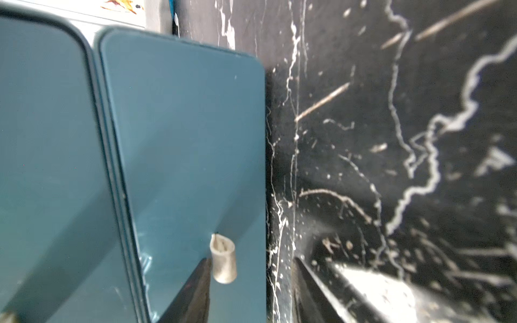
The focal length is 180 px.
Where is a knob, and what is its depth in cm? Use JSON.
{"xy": [223, 260], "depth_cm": 8.6}
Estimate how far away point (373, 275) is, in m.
0.068
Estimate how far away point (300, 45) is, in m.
0.080
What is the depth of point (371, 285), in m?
0.069
